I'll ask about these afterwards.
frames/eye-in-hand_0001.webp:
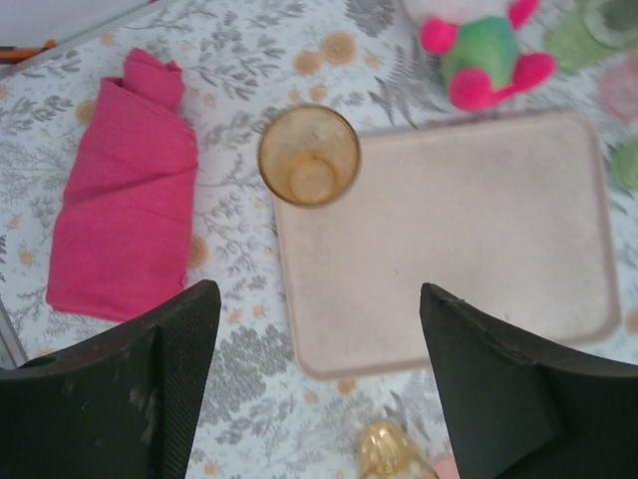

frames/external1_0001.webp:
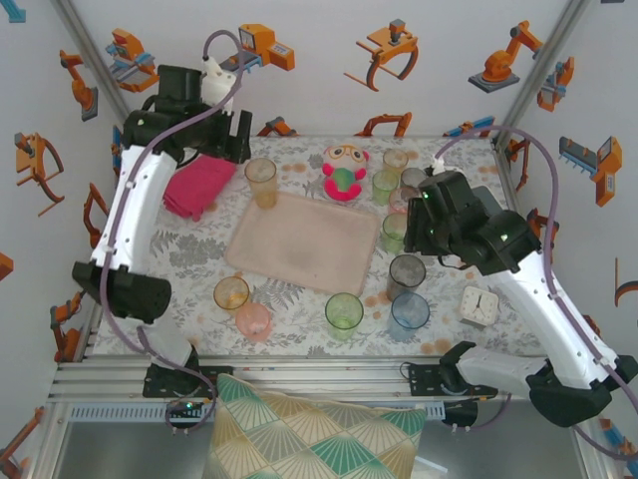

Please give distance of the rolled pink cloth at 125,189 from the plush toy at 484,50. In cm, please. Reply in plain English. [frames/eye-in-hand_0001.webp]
It comes to 38.3cm.

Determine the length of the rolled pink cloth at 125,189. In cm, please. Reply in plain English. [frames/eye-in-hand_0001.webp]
Somewhere around 27.6cm.

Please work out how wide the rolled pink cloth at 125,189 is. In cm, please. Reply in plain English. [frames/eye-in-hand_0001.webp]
12.4cm, roughly.

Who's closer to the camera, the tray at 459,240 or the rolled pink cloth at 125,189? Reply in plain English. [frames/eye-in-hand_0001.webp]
The nearer one is the rolled pink cloth.

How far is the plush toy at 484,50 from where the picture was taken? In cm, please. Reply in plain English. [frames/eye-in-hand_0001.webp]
39.1cm.

